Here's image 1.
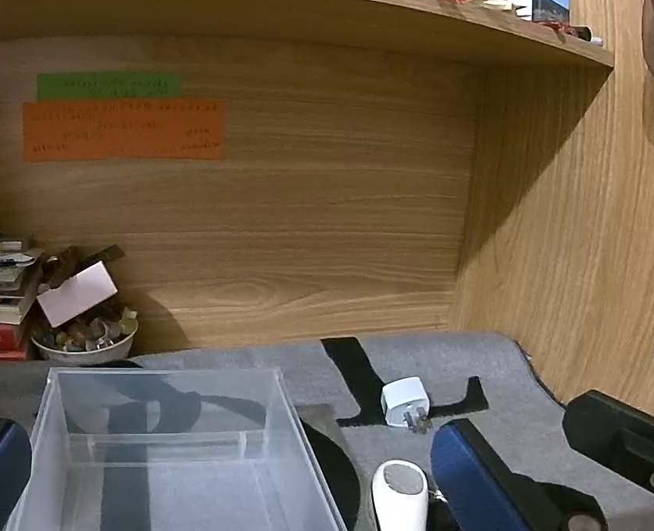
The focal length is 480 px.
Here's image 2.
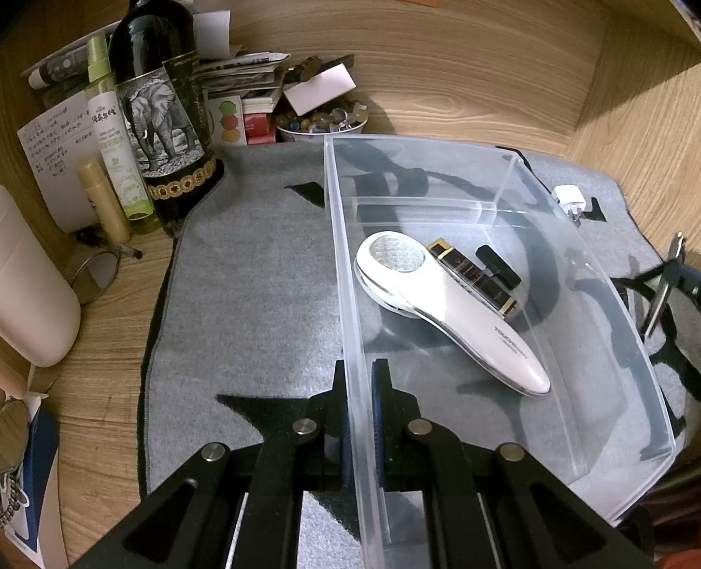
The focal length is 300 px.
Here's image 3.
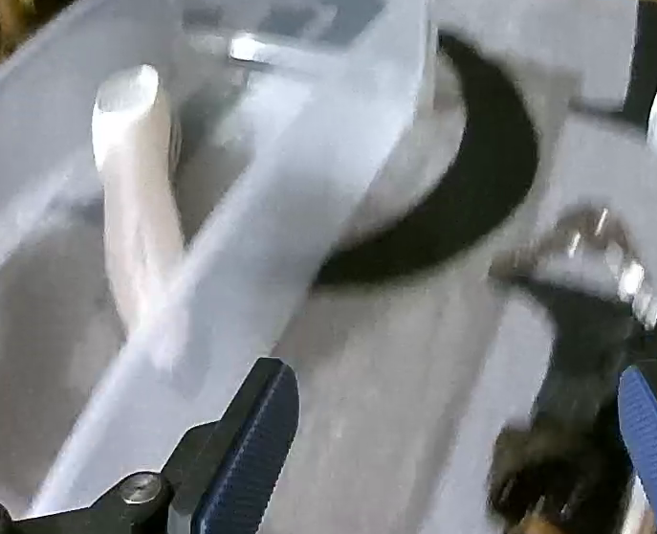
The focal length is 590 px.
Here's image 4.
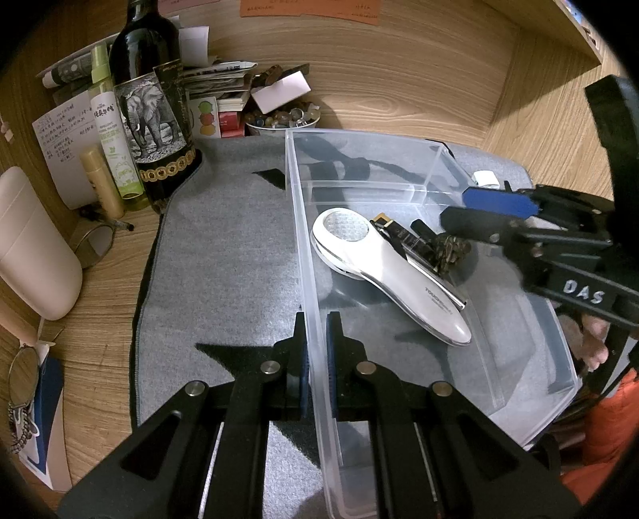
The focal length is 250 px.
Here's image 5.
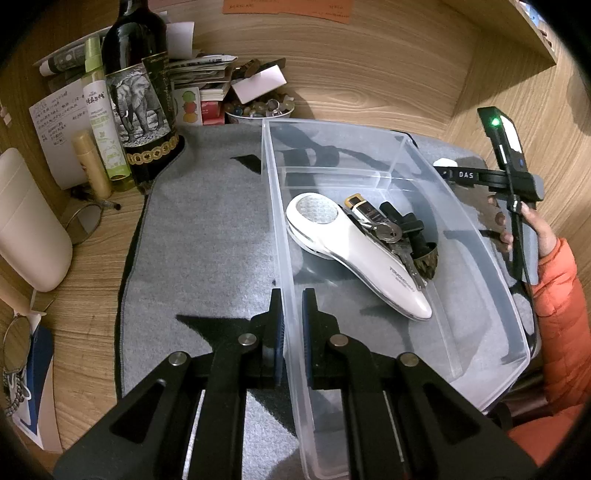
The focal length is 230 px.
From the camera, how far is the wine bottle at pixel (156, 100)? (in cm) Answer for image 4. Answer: Around 14.1 centimeters.
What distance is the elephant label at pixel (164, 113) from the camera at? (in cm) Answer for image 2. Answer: 15.6 centimeters or so.
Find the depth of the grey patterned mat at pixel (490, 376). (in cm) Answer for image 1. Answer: The depth is 50.3 centimeters.
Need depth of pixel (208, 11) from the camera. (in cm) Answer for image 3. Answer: I'd estimate 30.4 centimeters.
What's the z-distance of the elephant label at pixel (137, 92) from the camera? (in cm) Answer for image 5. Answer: Around 13.6 centimeters.
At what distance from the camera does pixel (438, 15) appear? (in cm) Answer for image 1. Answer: Maybe 30.3 centimeters.
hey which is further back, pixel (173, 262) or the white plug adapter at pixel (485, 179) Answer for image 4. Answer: I'd go with the white plug adapter at pixel (485, 179).
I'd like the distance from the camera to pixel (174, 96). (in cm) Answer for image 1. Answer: Roughly 45.0 centimeters from the viewpoint.
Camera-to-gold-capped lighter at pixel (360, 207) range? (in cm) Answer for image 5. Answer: Looks like 22.3 centimeters.
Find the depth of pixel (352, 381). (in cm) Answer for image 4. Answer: Depth: 7.4 centimeters.
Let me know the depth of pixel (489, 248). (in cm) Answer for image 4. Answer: It's 23.8 centimeters away.
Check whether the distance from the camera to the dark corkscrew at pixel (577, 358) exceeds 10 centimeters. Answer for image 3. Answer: yes
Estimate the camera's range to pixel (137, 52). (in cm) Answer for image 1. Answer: Approximately 42.1 centimeters.
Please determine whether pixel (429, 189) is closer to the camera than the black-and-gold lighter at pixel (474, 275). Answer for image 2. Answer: no
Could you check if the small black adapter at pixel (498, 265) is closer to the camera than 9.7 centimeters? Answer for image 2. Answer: no
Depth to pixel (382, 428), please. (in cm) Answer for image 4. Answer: Estimated at 5.2 centimeters.
